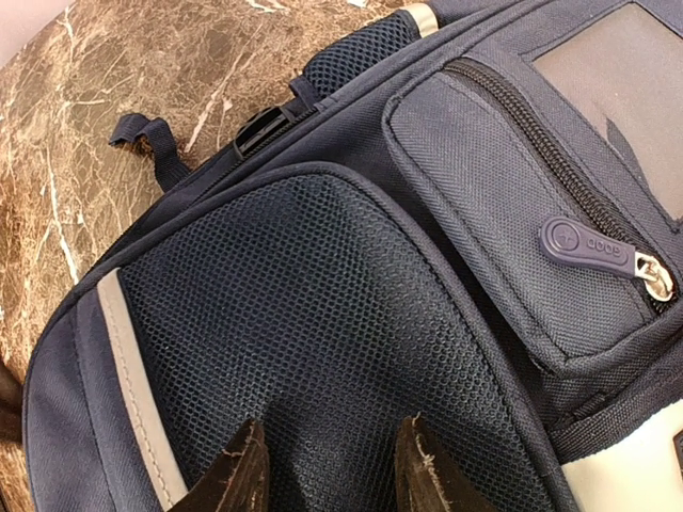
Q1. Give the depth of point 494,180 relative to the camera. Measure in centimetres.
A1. About 9.6 cm from the camera.

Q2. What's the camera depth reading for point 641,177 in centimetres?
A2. Somewhere near 8.6 cm.

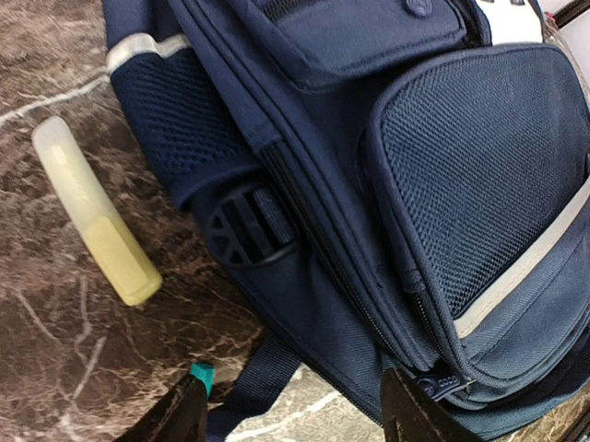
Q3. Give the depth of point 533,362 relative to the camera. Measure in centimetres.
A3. About 10.9 cm from the camera.

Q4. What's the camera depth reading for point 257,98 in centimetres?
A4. Somewhere near 10.6 cm.

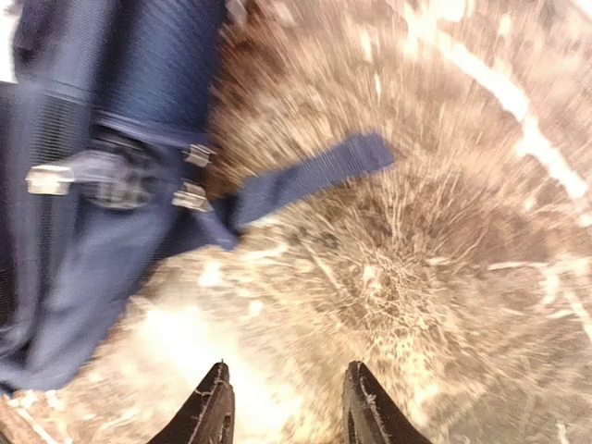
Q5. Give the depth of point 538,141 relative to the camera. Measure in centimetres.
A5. About 14.7 cm from the camera.

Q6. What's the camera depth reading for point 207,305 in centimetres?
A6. Somewhere near 17.8 cm.

